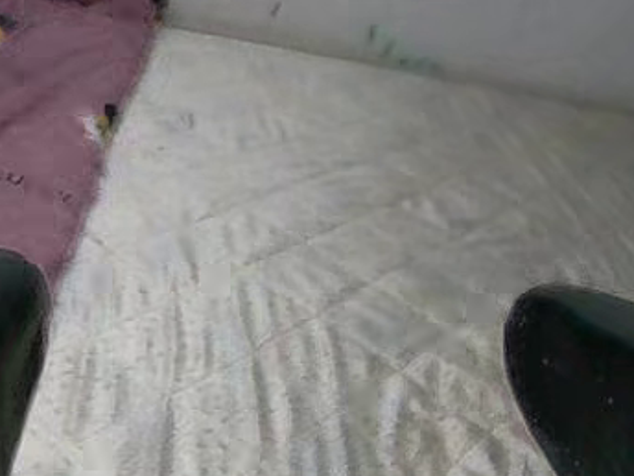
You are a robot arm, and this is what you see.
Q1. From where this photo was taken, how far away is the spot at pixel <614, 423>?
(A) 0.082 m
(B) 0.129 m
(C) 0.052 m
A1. A

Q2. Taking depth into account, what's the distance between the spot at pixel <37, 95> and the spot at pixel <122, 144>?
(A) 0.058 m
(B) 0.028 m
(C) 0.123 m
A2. C

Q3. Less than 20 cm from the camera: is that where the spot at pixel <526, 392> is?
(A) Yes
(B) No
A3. A

